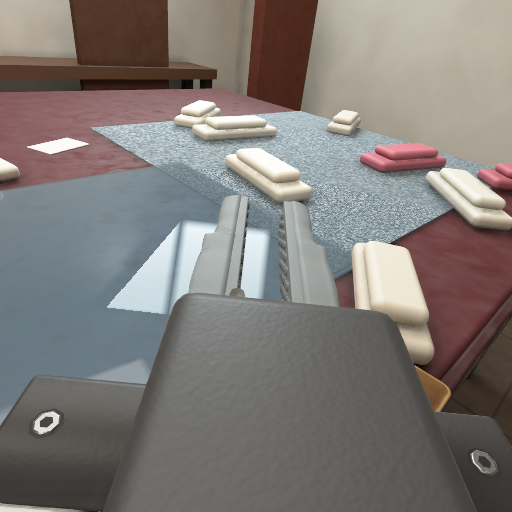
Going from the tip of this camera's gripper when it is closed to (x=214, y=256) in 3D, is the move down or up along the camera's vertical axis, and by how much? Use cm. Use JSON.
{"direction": "down", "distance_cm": 1.9}

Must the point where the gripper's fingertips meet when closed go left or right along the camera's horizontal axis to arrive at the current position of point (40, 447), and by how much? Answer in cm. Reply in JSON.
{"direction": "left", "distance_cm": 3.4}

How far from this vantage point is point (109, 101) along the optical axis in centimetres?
143.7

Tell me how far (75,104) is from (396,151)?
44.19 inches

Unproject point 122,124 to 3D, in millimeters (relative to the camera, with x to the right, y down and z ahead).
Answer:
(-426, -420, 1172)

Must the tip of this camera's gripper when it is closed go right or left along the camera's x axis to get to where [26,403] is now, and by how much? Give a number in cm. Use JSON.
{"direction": "left", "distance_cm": 4.0}

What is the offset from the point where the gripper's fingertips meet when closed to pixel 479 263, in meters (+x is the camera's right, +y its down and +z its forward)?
(0.390, 0.032, 0.480)

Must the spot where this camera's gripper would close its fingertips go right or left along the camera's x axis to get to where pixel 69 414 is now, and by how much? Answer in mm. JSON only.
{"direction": "left", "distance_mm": 33}

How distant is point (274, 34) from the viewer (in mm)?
1933

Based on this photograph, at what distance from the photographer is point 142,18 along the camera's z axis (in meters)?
2.008

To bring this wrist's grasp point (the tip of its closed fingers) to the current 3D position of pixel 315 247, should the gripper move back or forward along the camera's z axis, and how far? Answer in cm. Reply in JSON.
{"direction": "back", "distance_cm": 3.9}

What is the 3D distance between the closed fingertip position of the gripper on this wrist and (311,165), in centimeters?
87.7

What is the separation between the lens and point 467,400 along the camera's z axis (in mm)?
1316

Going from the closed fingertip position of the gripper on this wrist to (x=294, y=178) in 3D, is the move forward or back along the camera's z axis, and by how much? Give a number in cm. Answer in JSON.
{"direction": "forward", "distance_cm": 61.2}

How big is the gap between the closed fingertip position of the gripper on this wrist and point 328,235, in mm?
512

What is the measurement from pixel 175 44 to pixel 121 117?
5.247 ft

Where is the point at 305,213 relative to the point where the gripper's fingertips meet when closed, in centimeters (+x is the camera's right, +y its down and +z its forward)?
(1.7, 0.1, -1.4)

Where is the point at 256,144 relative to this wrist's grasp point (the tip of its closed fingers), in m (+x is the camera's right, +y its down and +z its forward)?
(-0.002, -0.321, 0.952)

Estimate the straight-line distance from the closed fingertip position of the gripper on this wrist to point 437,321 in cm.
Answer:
42.3

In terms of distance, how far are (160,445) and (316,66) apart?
2.756m
